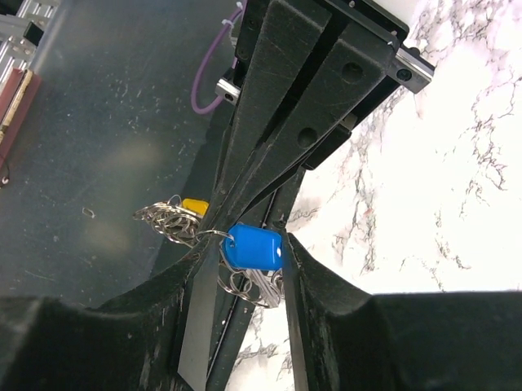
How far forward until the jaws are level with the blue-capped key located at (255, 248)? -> 0.2in from the fingertips.
